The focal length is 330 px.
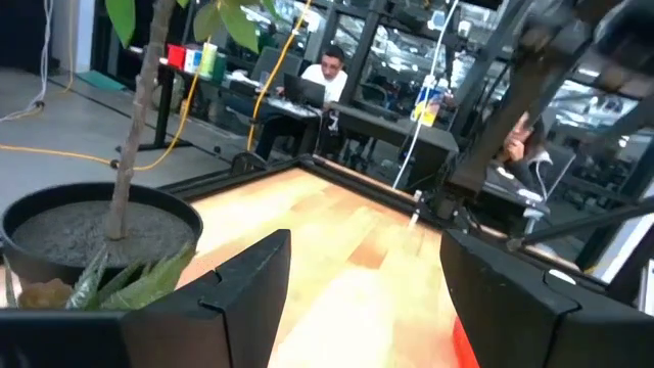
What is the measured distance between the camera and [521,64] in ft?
1.72

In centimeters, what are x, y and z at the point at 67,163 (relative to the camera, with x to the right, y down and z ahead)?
(-144.5, -13.0, 180.3)

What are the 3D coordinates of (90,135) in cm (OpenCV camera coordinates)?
(-158.8, -33.9, 216.9)

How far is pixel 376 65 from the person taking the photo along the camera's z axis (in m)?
2.98

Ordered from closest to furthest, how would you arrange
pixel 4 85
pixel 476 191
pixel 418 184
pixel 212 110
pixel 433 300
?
pixel 433 300 → pixel 476 191 → pixel 418 184 → pixel 4 85 → pixel 212 110

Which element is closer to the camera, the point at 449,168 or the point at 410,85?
the point at 449,168

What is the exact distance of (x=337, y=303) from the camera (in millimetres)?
386

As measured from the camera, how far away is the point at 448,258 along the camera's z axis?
10.0cm

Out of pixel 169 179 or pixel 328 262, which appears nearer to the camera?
pixel 328 262

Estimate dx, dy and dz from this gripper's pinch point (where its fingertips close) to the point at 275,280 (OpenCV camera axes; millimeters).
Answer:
(-24, 5, -23)

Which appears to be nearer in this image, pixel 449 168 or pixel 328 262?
pixel 328 262

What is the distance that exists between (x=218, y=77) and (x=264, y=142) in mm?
480

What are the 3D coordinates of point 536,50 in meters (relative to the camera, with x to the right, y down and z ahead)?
(0.309, -0.204, 0.490)

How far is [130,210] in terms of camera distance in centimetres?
27.5

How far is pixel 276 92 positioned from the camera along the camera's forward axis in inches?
84.21

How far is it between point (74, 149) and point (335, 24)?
2206mm

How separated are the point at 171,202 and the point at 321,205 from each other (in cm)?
36.1

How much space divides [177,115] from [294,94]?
1.28 m

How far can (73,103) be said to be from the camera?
2.57m

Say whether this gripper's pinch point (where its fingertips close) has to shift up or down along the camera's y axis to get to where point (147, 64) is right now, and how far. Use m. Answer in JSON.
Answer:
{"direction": "up", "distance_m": 0.094}

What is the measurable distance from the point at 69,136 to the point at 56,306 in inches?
97.14

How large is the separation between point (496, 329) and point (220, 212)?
45.7 centimetres

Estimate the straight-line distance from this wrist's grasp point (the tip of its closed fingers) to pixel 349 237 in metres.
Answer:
0.45

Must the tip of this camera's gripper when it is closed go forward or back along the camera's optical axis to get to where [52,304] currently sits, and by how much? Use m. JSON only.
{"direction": "forward", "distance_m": 0.041}

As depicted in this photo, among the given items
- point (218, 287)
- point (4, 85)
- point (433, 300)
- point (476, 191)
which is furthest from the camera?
point (4, 85)

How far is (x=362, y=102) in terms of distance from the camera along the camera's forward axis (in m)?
1.14

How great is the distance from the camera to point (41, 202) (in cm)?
23.1
